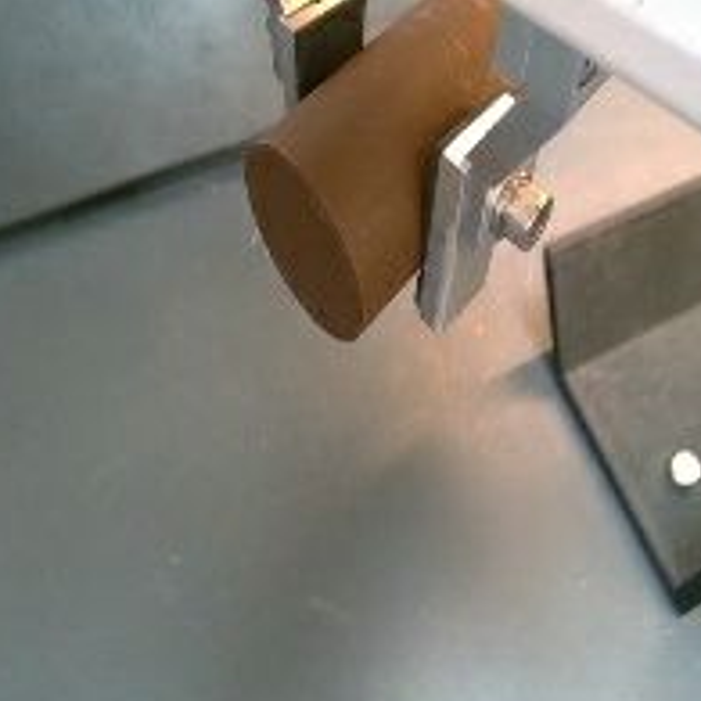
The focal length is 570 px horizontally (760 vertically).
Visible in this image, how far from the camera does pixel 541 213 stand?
11.7 centimetres

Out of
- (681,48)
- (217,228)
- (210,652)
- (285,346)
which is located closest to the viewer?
(681,48)

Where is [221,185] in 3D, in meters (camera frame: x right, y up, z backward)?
(-0.066, 0.063, -0.285)

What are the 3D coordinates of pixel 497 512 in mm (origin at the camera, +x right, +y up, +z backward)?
(56, -46, -215)

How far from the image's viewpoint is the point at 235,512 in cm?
21.4

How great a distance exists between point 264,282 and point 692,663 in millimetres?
199

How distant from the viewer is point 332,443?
22.6 cm

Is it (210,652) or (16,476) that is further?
(16,476)

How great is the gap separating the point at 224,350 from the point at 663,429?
0.592ft

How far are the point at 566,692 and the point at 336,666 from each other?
3.05 inches

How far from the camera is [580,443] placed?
0.226 metres

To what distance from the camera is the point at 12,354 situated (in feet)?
0.796

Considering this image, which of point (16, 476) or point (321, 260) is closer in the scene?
point (321, 260)

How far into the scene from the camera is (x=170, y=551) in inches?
8.18

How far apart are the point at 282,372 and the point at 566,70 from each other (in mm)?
162

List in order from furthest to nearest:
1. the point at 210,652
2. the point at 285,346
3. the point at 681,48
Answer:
1. the point at 285,346
2. the point at 210,652
3. the point at 681,48

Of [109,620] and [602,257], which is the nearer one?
[109,620]

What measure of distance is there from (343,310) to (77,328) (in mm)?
165

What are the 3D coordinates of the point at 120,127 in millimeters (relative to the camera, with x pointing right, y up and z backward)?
(-112, 81, -270)

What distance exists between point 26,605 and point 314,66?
0.564 feet

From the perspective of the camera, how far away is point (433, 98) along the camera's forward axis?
0.442 ft

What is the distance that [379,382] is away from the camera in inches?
9.35

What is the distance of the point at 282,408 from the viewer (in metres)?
0.233
